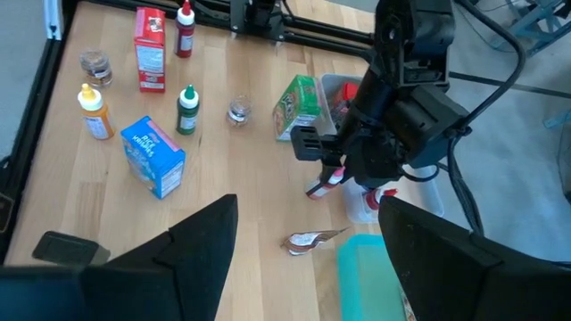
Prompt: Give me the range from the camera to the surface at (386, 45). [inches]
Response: The camera is 11.8 in from the surface at (386, 45).

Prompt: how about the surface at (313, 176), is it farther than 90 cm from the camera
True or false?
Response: False.

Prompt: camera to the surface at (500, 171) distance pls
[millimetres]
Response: Estimated at 2111 mm.

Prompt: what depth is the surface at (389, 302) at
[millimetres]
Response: Estimated at 514 mm.

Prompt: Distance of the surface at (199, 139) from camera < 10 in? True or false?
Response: False.

